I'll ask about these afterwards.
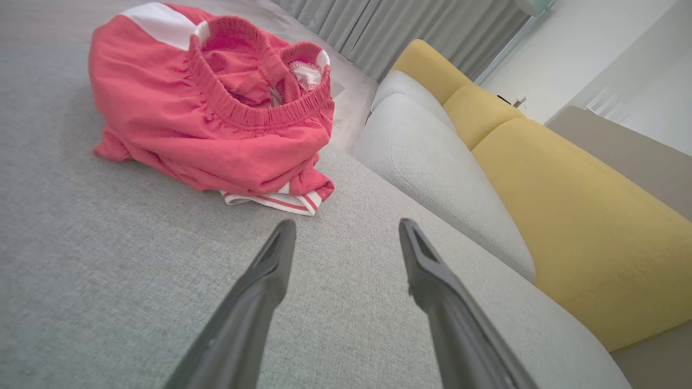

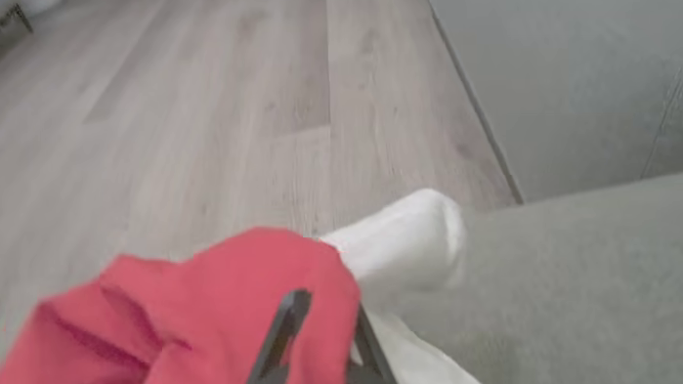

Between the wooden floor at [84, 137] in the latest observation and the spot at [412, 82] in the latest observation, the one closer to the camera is the spot at [412, 82] in the latest observation.
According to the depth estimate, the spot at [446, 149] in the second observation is 92 centimeters from the camera.
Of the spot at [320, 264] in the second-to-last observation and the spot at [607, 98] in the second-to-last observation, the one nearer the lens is the spot at [320, 264] in the second-to-last observation.
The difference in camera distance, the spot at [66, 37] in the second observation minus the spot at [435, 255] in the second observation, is 200 centimeters.
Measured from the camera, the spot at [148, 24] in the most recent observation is 196 centimeters away.
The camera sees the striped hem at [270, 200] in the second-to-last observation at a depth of 23 centimeters.
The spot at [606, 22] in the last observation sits 43 centimeters from the camera.
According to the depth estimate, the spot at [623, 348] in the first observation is 74 centimeters from the camera.
